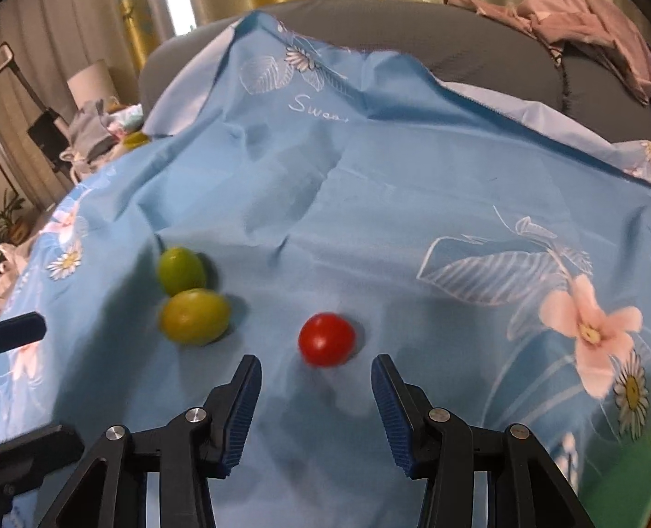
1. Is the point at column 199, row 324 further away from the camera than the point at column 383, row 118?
No
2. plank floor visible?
No
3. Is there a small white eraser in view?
No
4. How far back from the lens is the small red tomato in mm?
137
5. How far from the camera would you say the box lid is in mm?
No box lid in this image
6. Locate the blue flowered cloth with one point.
column 410, row 194
